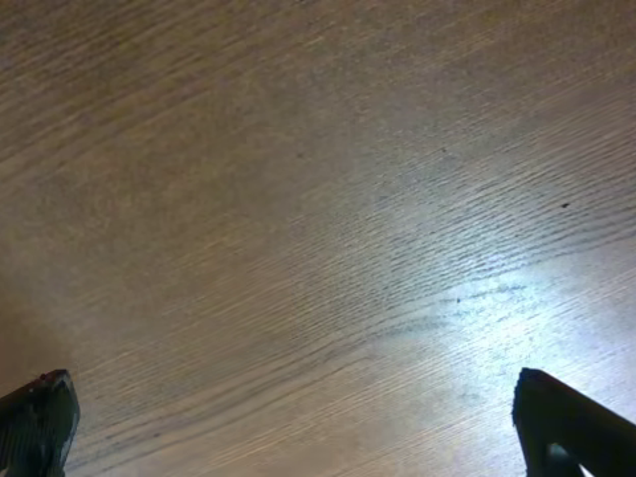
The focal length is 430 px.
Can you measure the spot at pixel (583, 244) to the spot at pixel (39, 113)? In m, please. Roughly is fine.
Best guess: 0.29 m.
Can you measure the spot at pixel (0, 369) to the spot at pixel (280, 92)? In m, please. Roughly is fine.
Best guess: 0.20 m.
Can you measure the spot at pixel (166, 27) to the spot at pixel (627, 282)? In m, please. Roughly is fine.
Best guess: 0.29 m.
